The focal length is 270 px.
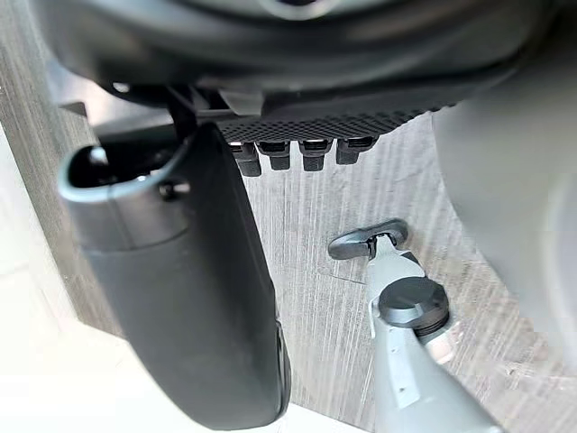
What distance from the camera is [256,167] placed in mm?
149

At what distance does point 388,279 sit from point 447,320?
114 mm

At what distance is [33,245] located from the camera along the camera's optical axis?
1.068 m

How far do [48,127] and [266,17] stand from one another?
3.762 feet

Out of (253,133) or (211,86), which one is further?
(253,133)

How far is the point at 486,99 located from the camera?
0.135 m

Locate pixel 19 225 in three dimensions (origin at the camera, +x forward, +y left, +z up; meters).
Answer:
(1.011, 1.023, -0.016)

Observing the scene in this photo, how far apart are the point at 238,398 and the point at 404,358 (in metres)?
0.281

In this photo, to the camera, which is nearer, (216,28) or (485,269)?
(216,28)

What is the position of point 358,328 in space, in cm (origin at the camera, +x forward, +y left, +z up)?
(79.6, -19.1, -31.5)

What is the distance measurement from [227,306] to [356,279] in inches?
28.14

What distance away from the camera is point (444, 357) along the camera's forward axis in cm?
32.3

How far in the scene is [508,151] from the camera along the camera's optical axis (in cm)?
14.3

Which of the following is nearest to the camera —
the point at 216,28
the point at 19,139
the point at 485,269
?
the point at 216,28

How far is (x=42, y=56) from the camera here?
0.752m

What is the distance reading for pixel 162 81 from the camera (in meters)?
0.049

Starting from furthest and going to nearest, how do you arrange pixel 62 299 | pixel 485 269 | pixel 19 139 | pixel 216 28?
pixel 62 299 > pixel 19 139 > pixel 485 269 > pixel 216 28

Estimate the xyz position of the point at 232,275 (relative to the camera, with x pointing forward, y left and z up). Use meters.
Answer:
(0.056, 0.012, -0.011)

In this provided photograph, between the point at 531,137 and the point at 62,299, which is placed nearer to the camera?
the point at 531,137

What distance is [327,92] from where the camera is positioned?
62mm

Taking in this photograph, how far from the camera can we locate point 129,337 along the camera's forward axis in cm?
5.2

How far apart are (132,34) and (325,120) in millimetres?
54

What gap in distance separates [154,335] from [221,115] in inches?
2.18
